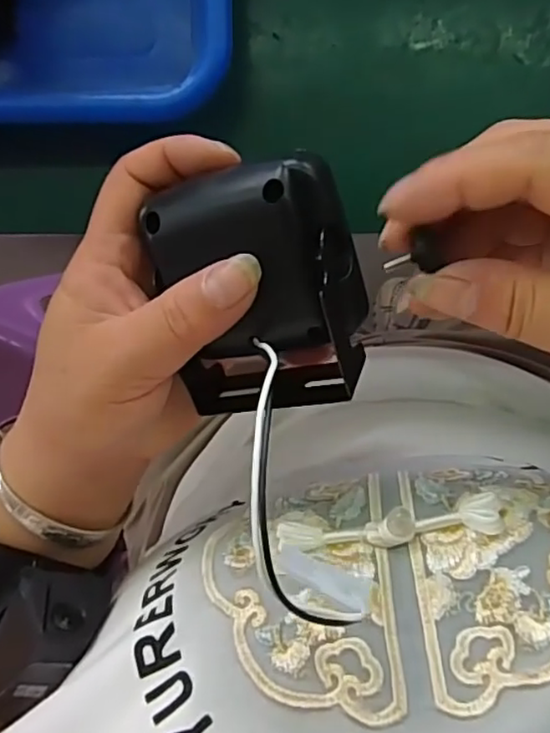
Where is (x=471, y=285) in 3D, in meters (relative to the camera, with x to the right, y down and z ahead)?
(0.056, -0.024, 0.173)

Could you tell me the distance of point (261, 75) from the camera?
0.26m

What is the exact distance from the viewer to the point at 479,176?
15.4 cm

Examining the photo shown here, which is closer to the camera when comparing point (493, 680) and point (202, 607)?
point (493, 680)

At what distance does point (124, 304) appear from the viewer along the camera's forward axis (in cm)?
21.4

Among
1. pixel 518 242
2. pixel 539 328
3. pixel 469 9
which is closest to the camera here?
pixel 539 328

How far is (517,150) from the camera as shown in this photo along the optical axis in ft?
0.49

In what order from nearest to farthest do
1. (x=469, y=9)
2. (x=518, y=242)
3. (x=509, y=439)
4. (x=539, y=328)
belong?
(x=539, y=328) < (x=518, y=242) < (x=469, y=9) < (x=509, y=439)

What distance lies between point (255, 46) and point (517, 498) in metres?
0.21

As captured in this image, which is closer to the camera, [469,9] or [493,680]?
[493,680]

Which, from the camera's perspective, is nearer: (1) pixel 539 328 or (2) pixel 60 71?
(1) pixel 539 328

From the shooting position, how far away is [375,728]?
0.597 feet

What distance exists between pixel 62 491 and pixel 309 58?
20.0 centimetres

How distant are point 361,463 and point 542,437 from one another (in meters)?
0.11

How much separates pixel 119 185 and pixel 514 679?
197 millimetres

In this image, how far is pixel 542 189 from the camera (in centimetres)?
15.0

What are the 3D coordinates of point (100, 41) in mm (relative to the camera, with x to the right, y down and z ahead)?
(-75, -141, 258)

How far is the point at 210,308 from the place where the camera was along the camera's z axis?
0.19 metres

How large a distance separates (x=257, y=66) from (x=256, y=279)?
11.9 cm

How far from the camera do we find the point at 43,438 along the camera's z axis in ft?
0.74

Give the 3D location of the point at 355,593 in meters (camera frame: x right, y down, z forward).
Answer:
(0.022, 0.060, 0.171)

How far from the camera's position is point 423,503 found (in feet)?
0.75

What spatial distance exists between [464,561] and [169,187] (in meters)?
0.16
